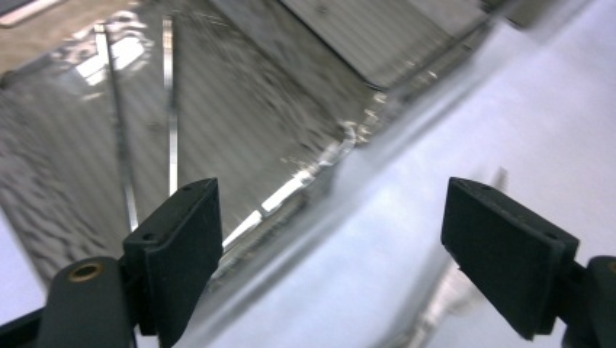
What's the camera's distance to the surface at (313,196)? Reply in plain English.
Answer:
Looking through the camera, the surface at (313,196) is about 198 mm away.
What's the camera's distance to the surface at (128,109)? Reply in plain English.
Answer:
Looking through the camera, the surface at (128,109) is about 253 mm away.
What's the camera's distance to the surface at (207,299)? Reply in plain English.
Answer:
Looking through the camera, the surface at (207,299) is about 203 mm away.
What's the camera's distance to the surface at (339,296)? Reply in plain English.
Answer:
Looking through the camera, the surface at (339,296) is about 208 mm away.
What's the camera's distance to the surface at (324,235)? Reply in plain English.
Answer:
Looking through the camera, the surface at (324,235) is about 222 mm away.
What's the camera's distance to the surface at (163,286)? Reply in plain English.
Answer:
Looking through the camera, the surface at (163,286) is about 65 mm away.
